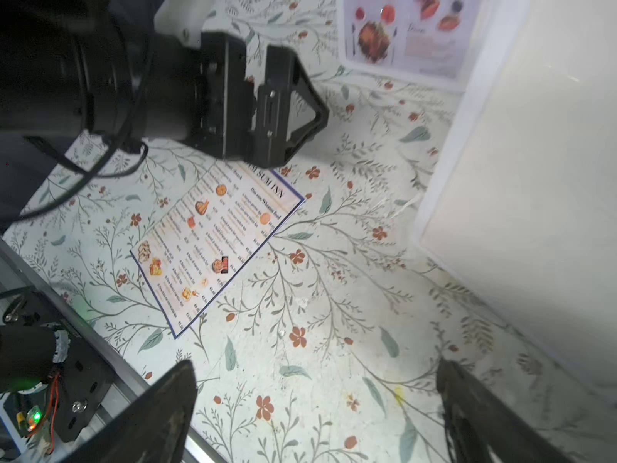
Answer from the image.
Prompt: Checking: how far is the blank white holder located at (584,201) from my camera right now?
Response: 11.6 centimeters

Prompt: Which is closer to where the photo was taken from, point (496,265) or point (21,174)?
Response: Point (496,265)

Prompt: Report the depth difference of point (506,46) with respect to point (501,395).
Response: -8.9 centimeters

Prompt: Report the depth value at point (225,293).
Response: 29.2 centimeters

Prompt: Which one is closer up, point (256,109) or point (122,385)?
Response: Point (256,109)

